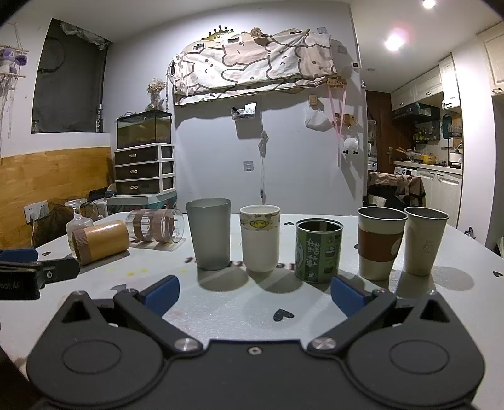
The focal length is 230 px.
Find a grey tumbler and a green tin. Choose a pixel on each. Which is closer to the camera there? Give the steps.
Grey tumbler: at (209, 215), depth ≈ 35.6 cm
Green tin: at (317, 235), depth ≈ 31.4 cm
Depths: 31.4 < 35.6
Closer: green tin
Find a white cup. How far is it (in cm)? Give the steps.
Location: (260, 221)
Edge pixels: (260, 205), (260, 272)
Apparent size = 272 − 205 = 67 px
Real size ≈ 10.7 cm
Distance = focal length × real size / apparent size = 230 × 10.7 / 67 = 36.7 cm
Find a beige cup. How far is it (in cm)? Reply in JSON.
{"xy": [426, 224], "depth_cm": 28.4}
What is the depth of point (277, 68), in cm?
109.1
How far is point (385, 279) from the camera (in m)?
0.321
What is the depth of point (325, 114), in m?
1.145
